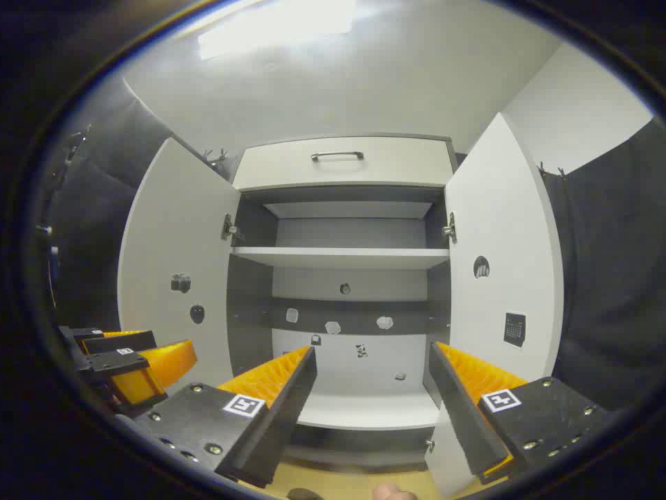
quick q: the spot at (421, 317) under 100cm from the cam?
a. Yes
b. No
a.
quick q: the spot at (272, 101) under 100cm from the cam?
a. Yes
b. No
b.
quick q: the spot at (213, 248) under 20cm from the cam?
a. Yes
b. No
b.
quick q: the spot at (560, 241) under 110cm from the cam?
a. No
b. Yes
b.
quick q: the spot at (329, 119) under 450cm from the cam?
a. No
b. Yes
b.
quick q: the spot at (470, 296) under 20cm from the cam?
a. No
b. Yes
a.
